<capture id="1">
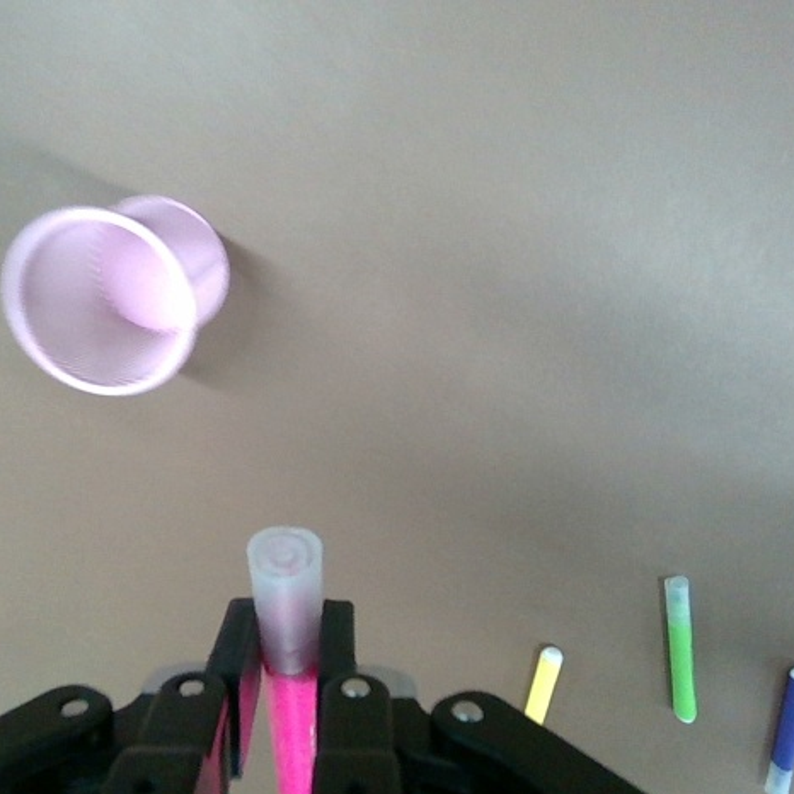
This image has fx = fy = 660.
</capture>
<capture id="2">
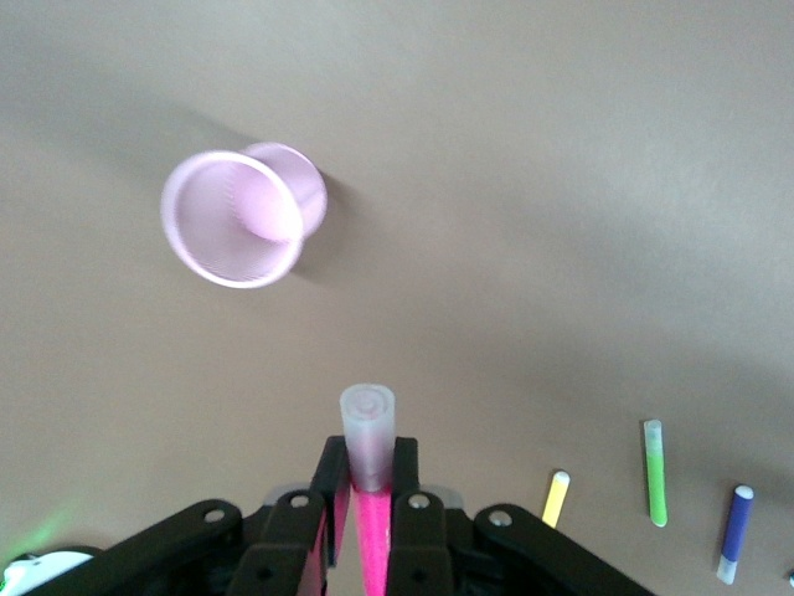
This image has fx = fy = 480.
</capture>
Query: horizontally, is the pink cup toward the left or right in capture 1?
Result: Left
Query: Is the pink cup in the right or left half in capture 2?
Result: Left
